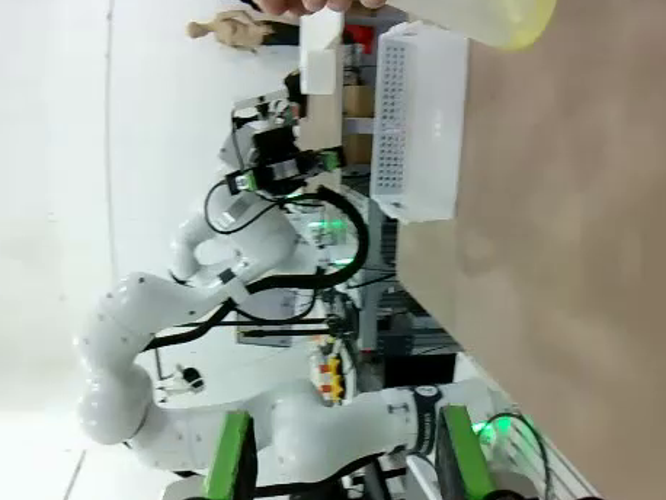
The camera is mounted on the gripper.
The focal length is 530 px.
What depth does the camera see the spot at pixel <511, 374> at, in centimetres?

approximately 58.3cm

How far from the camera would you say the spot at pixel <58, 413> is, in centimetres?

approximately 368.1cm

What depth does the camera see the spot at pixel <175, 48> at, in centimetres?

approximately 372.0cm

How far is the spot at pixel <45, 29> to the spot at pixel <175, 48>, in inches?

approximately 41.6in

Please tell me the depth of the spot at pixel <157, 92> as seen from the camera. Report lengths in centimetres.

approximately 376.8cm

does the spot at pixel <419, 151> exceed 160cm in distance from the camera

no

